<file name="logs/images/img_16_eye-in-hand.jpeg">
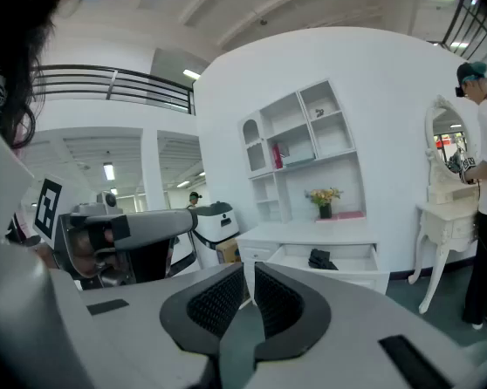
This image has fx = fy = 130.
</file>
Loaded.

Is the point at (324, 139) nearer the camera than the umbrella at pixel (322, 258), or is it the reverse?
umbrella at pixel (322, 258)
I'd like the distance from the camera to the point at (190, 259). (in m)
1.167
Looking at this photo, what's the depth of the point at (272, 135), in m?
1.147
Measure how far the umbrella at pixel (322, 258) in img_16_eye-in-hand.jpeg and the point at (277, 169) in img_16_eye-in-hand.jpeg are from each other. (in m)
0.821
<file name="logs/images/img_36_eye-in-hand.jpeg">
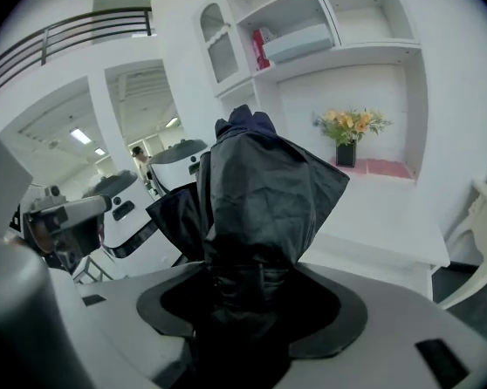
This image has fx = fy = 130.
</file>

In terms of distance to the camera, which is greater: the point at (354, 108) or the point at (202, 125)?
point at (202, 125)
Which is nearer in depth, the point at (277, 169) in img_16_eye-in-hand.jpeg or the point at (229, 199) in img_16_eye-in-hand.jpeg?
point at (277, 169) in img_16_eye-in-hand.jpeg
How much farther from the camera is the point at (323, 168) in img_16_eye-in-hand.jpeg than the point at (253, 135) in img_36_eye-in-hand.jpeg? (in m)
1.028
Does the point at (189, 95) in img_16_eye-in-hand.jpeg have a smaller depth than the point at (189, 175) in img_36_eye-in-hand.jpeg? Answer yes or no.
no
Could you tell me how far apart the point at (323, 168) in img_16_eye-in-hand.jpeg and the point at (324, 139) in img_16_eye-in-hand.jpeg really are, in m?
0.269
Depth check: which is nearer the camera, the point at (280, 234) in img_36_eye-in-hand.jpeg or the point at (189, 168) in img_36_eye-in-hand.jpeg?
point at (280, 234) in img_36_eye-in-hand.jpeg
